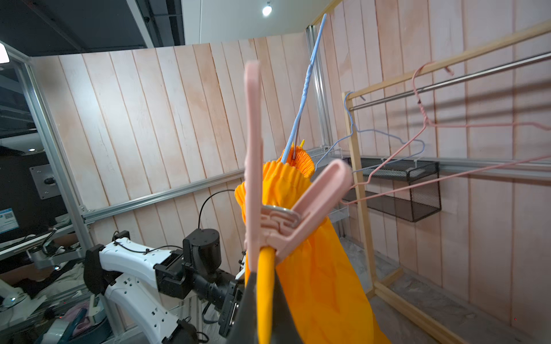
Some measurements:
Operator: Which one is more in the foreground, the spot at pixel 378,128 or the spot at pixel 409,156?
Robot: The spot at pixel 409,156, it seems.
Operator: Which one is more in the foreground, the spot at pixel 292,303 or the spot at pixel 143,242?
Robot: The spot at pixel 292,303, it seems.
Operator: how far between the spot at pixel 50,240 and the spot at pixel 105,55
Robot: It comes to 66.1 centimeters.
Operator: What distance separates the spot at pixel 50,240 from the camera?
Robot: Close to 71.1 centimeters.
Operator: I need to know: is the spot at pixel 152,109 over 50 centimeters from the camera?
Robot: Yes.
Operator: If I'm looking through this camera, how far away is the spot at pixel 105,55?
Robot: 65.5 centimeters from the camera.
